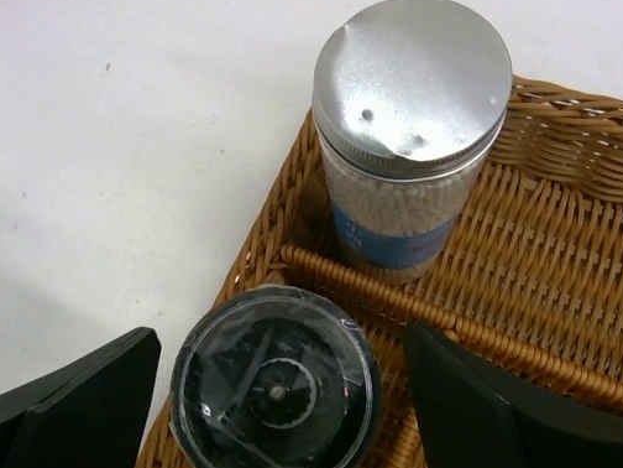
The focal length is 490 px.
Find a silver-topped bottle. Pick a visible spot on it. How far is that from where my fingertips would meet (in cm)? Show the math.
Where the fingertips would meet: at (280, 336), depth ≈ 14.9 cm
Silver-topped bottle: at (413, 77), depth ≈ 14.1 cm
Forward = object depth - fingertip depth = 14.1 - 14.9 = -0.8 cm
Right of the fingertips ≈ 3.9 cm
Down from the fingertips ≈ -7.6 cm
Distance = √(forward² + right² + down²) = √((-0.8)² + 3.9² + (-7.6)²) = 8.6 cm
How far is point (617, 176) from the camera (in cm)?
25.1
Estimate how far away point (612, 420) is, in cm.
7.5
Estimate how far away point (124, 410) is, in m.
0.120
